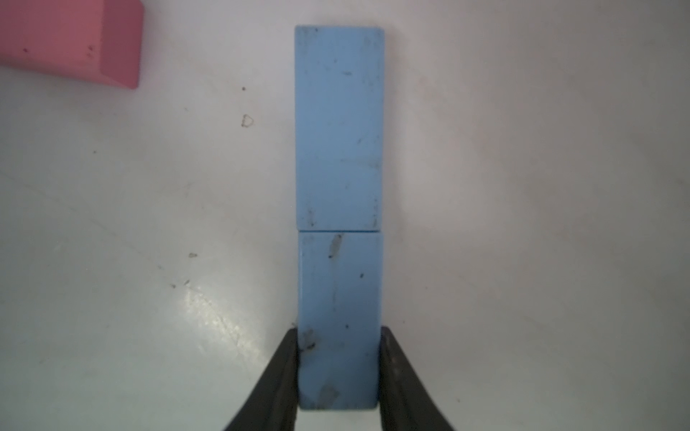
The distance from the camera to the blue block near x=340, y=320 is 0.083 metres.
From where the picture was taken, the spot at pixel x=79, y=206 is about 0.089 metres away.
In this image, the depth of the spot at pixel x=613, y=24 is roughly 0.094 metres.
